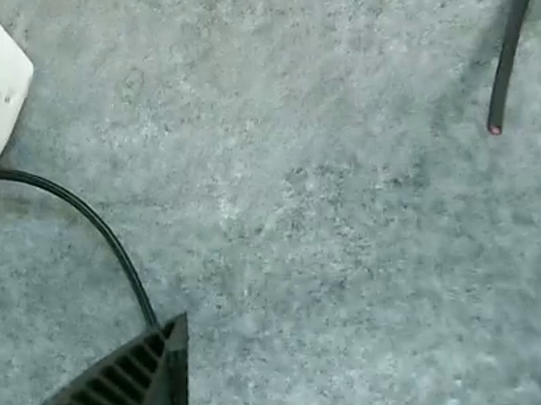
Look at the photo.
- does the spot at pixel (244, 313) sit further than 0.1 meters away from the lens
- Yes
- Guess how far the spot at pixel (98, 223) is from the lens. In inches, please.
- 8.0 inches or so.
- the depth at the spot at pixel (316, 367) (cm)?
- Estimated at 18.2 centimeters.
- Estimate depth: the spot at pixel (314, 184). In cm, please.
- Roughly 20.0 centimeters.
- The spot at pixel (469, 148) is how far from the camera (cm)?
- Its depth is about 19.5 centimeters.
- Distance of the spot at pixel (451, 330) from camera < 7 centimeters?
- No
